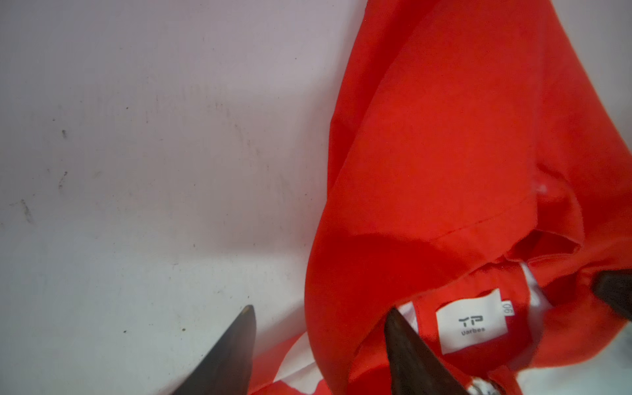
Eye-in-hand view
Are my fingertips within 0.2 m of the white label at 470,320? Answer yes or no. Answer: yes
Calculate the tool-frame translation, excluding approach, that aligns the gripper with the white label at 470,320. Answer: 0.097 m to the right / 0.041 m down
